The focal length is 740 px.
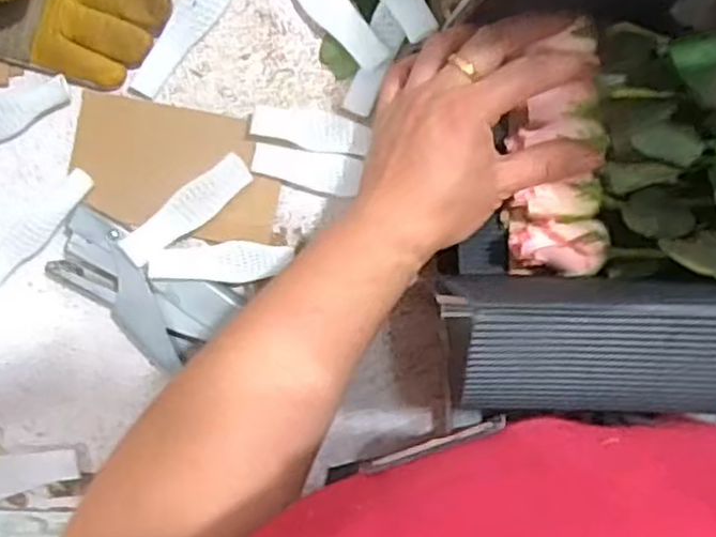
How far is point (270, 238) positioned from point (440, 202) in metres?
0.137

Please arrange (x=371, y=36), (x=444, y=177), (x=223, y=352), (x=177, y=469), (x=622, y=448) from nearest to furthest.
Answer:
(x=622, y=448)
(x=177, y=469)
(x=223, y=352)
(x=444, y=177)
(x=371, y=36)

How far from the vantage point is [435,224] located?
37.2 centimetres

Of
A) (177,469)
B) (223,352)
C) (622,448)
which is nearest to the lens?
(622,448)

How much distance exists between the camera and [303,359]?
0.331 meters

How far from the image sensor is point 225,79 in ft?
1.525

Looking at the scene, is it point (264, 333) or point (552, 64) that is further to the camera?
point (552, 64)

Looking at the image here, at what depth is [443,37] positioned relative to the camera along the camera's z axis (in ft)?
1.277

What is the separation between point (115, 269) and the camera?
1.468 ft

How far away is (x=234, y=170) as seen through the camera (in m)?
0.453

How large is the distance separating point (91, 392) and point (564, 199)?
1.015 feet

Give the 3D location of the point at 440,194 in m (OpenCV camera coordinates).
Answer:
(0.039, -0.037, 0.369)

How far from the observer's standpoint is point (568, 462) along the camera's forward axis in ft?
0.676

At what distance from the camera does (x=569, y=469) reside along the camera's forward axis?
204 mm

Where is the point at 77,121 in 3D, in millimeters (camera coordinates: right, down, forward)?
(-184, -97, 461)

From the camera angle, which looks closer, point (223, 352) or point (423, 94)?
point (223, 352)

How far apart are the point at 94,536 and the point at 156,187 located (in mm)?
247

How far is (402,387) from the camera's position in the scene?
0.483m

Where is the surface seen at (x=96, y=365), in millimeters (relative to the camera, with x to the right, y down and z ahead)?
(-170, 63, 470)

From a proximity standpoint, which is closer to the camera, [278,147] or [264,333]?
[264,333]

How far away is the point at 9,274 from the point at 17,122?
3.96 inches

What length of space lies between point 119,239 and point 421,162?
193mm

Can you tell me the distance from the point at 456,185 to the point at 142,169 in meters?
0.209
